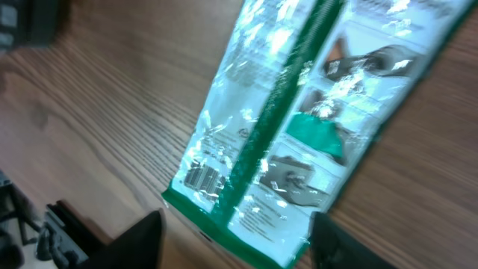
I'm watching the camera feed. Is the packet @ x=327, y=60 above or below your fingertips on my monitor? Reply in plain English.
In the photo, the packet @ x=327, y=60 is above the fingertips.

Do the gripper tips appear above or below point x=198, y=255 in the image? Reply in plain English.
In the image, the gripper tips are above point x=198, y=255.

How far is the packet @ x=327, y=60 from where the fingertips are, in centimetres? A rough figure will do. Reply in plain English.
Measured from the fingertips, the packet @ x=327, y=60 is 13 cm away.

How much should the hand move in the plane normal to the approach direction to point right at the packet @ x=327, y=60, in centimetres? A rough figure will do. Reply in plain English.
To line the gripper up with the packet @ x=327, y=60 in its own frame, it should move 6 cm right and 5 cm up.

